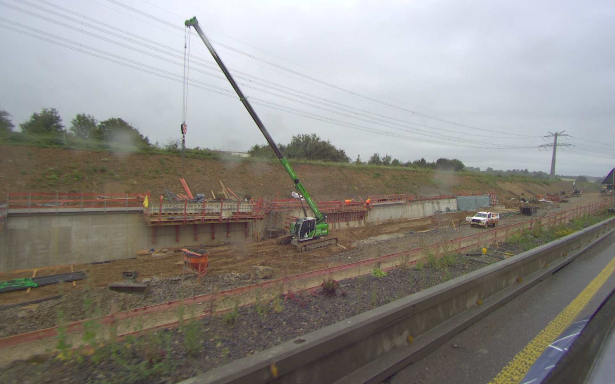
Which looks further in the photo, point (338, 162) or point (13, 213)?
point (338, 162)

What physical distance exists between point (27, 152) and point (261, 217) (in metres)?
23.6

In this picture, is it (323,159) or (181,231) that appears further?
(323,159)

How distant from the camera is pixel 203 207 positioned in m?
29.1

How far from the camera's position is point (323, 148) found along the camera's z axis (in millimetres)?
71094

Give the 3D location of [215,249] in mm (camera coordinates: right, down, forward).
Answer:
(-7341, 4929, 26483)

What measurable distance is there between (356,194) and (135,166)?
31.2 m

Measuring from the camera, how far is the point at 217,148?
4663cm

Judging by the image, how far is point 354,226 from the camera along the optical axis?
45005 millimetres

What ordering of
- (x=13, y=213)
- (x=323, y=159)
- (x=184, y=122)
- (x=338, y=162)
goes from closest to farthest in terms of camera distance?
(x=184, y=122) → (x=13, y=213) → (x=338, y=162) → (x=323, y=159)

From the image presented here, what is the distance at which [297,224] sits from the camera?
1126 inches

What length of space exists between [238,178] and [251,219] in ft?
34.3

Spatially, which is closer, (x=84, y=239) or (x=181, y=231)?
(x=84, y=239)

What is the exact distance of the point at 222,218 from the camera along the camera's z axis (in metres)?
30.4

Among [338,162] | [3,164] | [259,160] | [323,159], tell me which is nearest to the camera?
[3,164]

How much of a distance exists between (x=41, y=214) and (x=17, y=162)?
30.8ft

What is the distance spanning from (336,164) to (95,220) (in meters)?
39.2

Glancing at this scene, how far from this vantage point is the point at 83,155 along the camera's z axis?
3395 centimetres

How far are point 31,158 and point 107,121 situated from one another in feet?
95.1

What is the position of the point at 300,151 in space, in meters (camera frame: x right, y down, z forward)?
(-0.52, -7.17, 64.90)

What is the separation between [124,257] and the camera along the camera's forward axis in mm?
27265

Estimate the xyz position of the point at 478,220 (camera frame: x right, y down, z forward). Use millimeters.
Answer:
(21886, 3925, 39842)

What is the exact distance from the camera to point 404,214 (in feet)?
174
